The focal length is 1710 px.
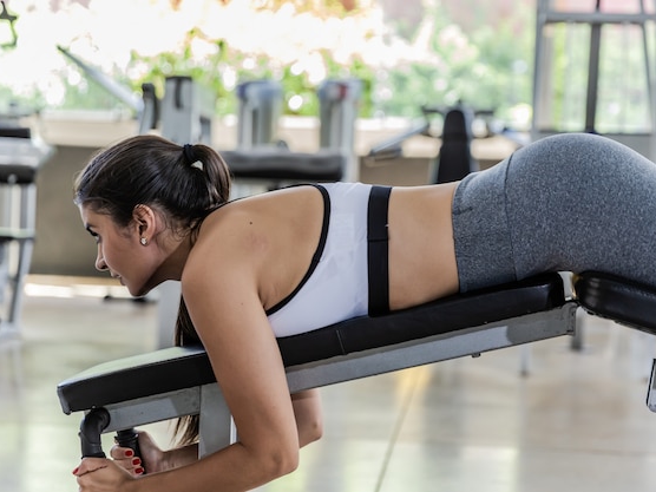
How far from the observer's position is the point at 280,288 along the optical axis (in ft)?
7.06

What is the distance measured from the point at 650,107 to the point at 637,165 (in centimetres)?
383

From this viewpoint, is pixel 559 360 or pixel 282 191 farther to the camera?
pixel 559 360

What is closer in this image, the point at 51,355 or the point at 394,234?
the point at 394,234

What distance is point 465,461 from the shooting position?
3.76 metres

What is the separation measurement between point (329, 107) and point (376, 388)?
2470 mm

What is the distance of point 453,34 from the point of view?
9208 millimetres

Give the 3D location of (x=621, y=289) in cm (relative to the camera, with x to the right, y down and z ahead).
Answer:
(36, 5, 209)

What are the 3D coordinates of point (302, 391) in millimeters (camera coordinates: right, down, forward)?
(-34, 195, 2293)

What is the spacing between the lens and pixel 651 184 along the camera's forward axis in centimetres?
215

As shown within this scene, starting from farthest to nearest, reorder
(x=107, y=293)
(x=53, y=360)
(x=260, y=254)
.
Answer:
(x=107, y=293) → (x=53, y=360) → (x=260, y=254)

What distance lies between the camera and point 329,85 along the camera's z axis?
283 inches

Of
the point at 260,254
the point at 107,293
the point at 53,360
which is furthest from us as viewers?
the point at 107,293

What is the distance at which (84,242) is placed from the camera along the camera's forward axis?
9.29 m

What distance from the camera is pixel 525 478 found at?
3.56m

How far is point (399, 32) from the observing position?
9240 millimetres

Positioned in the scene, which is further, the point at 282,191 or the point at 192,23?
the point at 192,23

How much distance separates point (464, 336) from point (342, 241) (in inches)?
7.8

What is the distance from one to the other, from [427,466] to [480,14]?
579cm

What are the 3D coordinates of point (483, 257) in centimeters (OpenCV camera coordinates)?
(20, 2, 221)

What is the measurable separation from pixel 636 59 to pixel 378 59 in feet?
4.49

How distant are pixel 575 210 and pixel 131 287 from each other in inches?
23.2

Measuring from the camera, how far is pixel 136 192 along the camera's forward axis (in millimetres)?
2145
